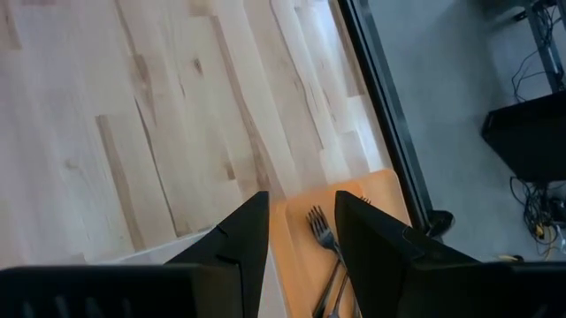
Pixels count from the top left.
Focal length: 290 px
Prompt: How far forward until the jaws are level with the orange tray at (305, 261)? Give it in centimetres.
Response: 21.8 centimetres more.

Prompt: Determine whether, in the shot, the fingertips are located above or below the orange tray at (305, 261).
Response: In the shot, the fingertips are above the orange tray at (305, 261).

